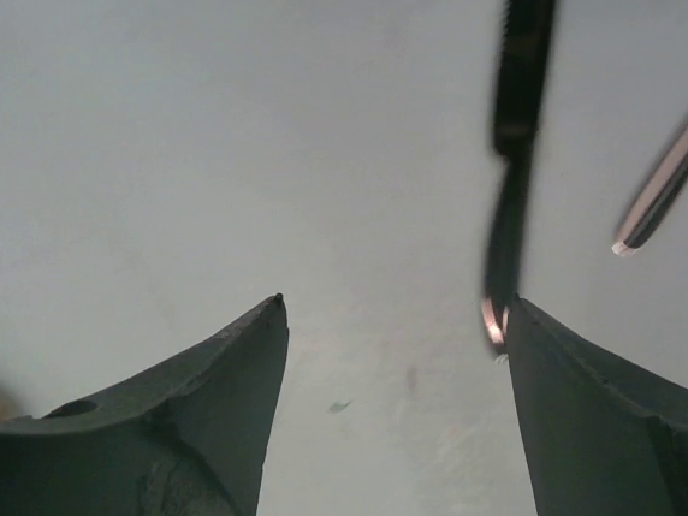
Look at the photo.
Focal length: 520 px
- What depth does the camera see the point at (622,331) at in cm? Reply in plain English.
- Roughly 22.9 centimetres from the viewpoint.
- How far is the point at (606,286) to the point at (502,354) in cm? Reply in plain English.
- About 6.0 centimetres apart.
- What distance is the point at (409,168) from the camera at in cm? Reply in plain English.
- Around 21.9 centimetres.
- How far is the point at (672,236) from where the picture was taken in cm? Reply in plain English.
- I'd say 20.4 centimetres.
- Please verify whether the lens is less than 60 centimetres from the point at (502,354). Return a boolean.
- True
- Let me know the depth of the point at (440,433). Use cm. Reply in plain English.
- Maybe 28.2 centimetres.
